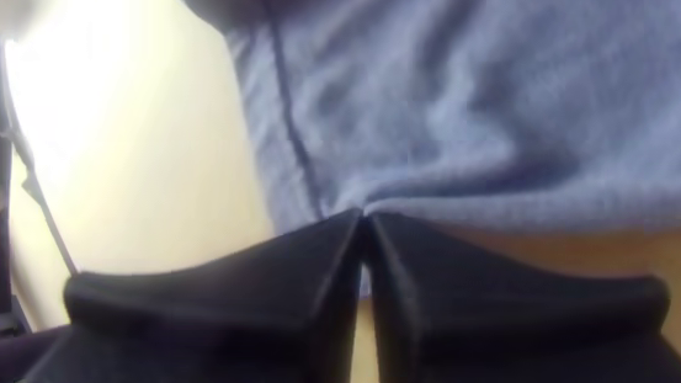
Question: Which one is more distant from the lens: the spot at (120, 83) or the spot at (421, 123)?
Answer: the spot at (120, 83)

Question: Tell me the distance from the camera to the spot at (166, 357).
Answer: 1.6 inches

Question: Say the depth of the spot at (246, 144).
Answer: 6.3 inches

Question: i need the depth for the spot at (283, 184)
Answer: 5.6 inches

